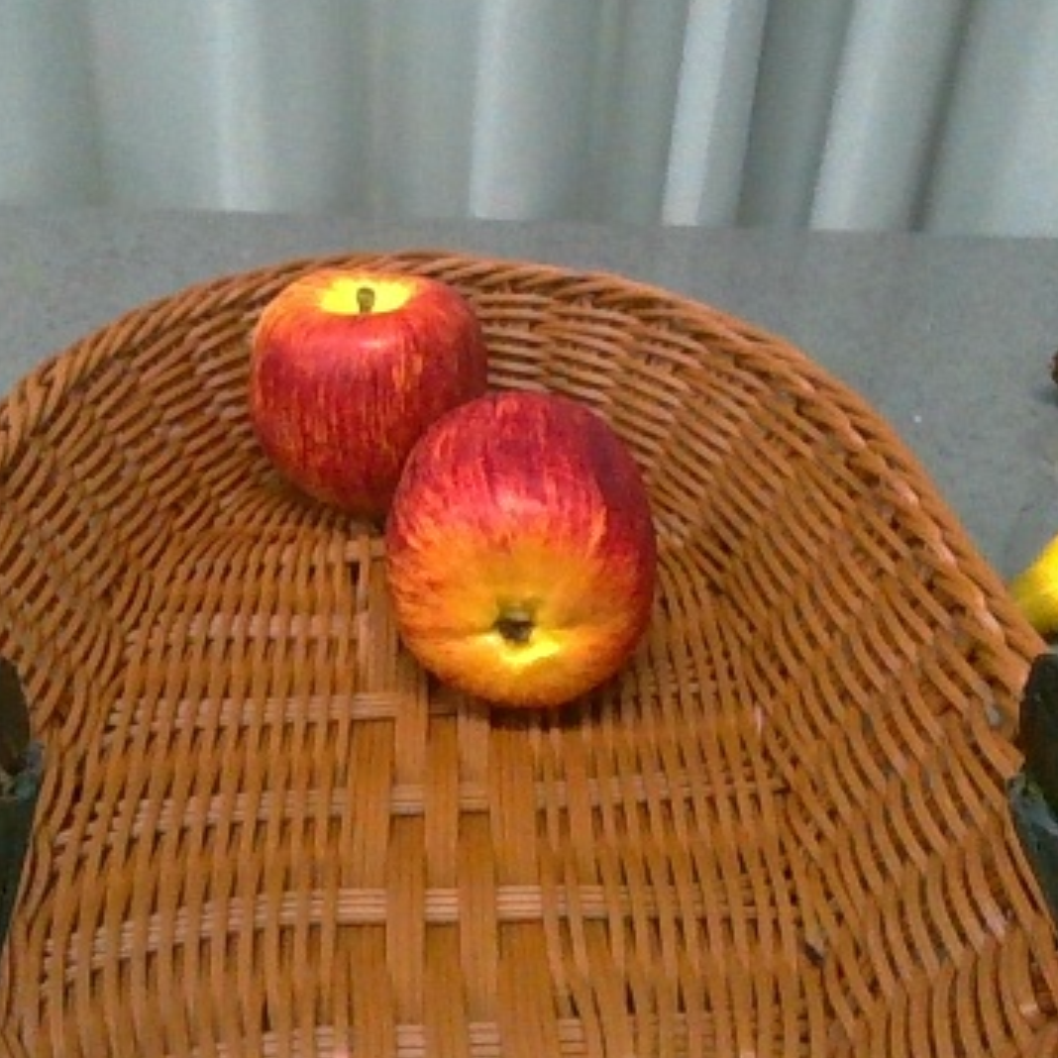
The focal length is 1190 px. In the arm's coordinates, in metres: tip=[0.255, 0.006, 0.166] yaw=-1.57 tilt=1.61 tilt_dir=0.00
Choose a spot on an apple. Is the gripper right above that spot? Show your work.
Apple: at (521, 533)
Where the gripper would land: below the image
Gap right in the image ≈ 0.020 m
Gap up in the image ≈ 0.138 m
Image right, in the arm's axes = (cos(yaw), sin(yaw)) = (cos(-1.57), sin(-1.57)) = (0.001, -1.000)
Image up, in the arm's axes = (-sin(yaw), cos(yaw)) = (1.000, 0.001)
Move = gap right × image right + gap up × image up = 0.020 × (0.001, -1.000) + 0.138 × (1.000, 0.001) = (0.138, -0.020) m
Goal = tip + move = (0.255, 0.006) + (0.138, -0.020) = (0.393, -0.014) m
Length of the move = √(0.138² + (-0.020)²) = 0.139 m
Lined up (within 0.02 m)? 0.139 ≥ 0.02, so no
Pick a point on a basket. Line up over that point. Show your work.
Basket: at (726, 884)
Where the gripper would land: below the image
Gap right in the image ≈ 0.063 m
Gap up in the image ≈ 0.093 m
Image right, in the arm's axes = (cos(yaw), sin(yaw)) = (cos(-1.57), sin(-1.57)) = (0.001, -1.000)
Image up, in the arm's axes = (-sin(yaw), cos(yaw)) = (1.000, 0.001)
Move = gap right × image right + gap up × image up = 0.063 × (0.001, -1.000) + 0.093 × (1.000, 0.001) = (0.093, -0.063) m
Goal = tip + move = (0.255, 0.006) + (0.093, -0.063) = (0.348, -0.057) m
Length of the move = √(0.093² + (-0.063)²) = 0.112 m
Already lined up (within 0.02 m)? 0.112 ≥ 0.02, so no
